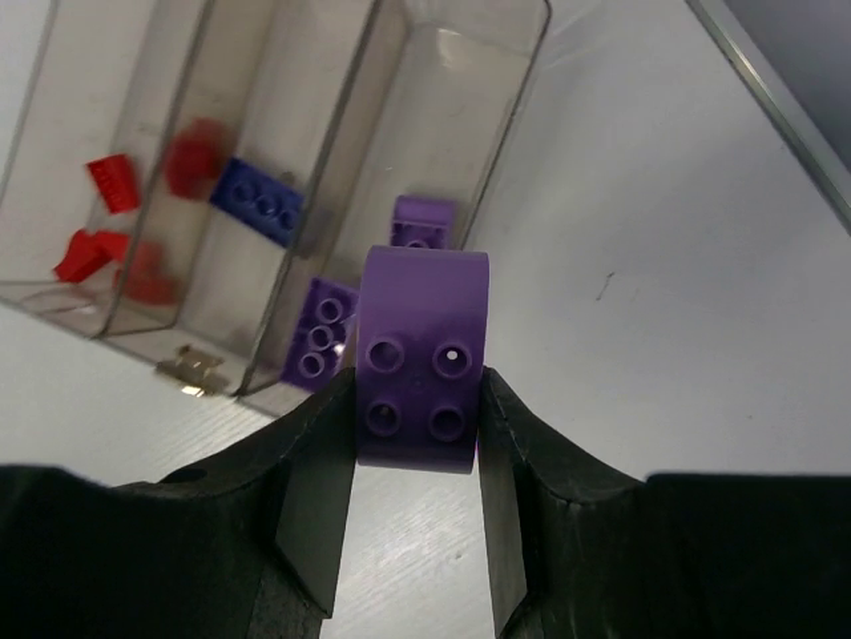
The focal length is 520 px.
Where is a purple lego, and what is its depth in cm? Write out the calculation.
Position in the image: (423, 298)
Opposite edges: (411, 468), (427, 250)
Size in pixels = √((427 − 411)² + (468 − 250)²) = 219 px
Actual size ≈ 5.7 cm
Depth = focal length × actual size / size in pixels = 520 × 5.7 / 219 = 13.5 cm
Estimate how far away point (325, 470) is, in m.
0.103
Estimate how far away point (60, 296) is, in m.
0.294
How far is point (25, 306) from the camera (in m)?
0.263
